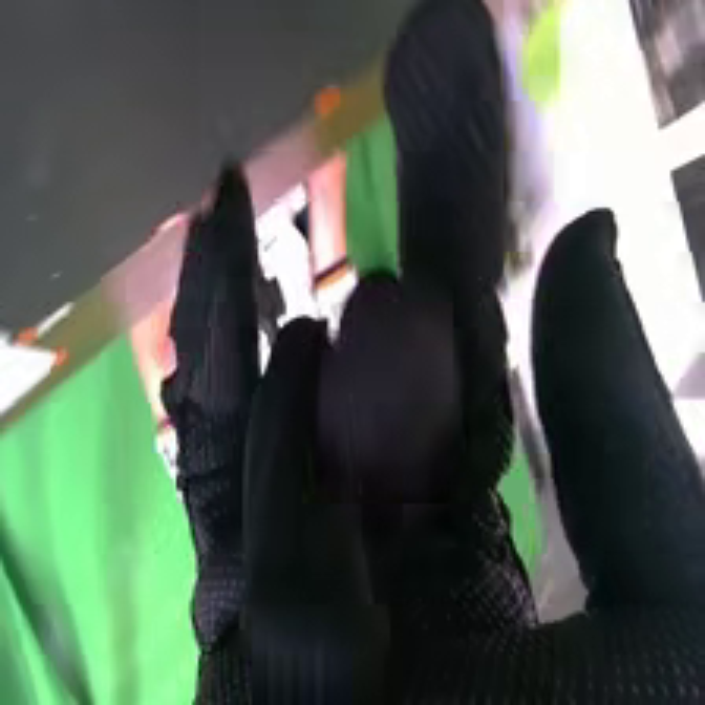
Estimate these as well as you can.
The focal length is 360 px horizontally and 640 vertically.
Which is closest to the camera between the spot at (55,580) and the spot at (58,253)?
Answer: the spot at (58,253)
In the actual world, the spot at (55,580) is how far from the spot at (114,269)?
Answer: 977 mm
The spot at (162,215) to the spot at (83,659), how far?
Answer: 1047 mm
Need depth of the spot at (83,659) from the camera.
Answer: 949 mm
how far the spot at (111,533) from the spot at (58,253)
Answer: 900 mm
